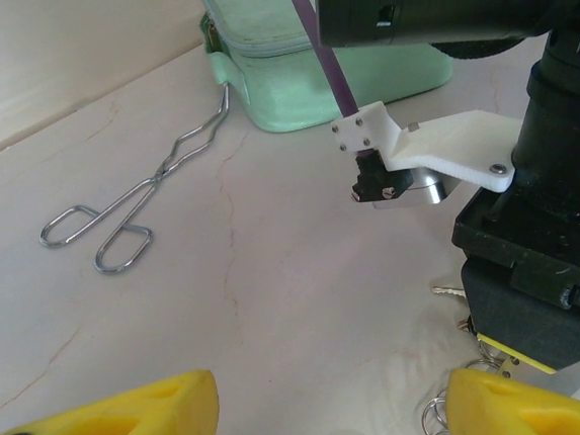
Would you say the mint-green case at <264, 58> is less than 20 inches from the gripper's fingertips?
yep
